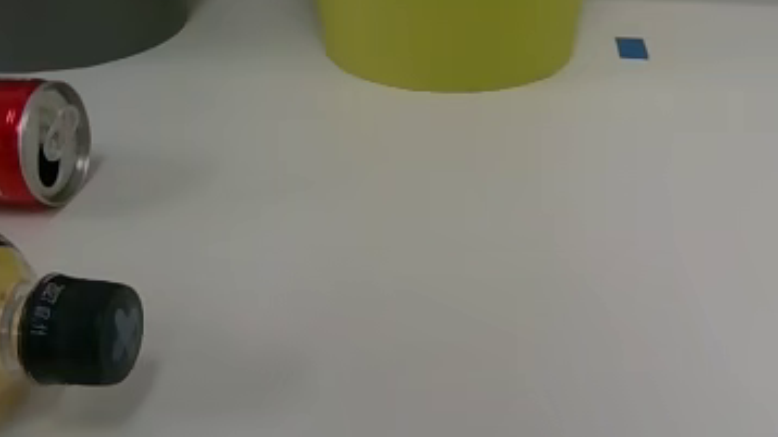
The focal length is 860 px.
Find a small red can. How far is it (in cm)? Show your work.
Position in the image: (22, 140)
Edges: (34, 81), (34, 205)
Apparent span = 205 - 81 = 124 px
Physical span ≈ 5.0 cm
Depth = focal length × physical span / apparent span = 860 × 5.0 / 124 = 34.7 cm
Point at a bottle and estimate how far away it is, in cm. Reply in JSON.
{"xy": [20, 325], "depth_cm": 23.2}
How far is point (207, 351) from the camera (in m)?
0.29
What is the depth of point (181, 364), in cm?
28.4
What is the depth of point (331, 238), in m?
0.35
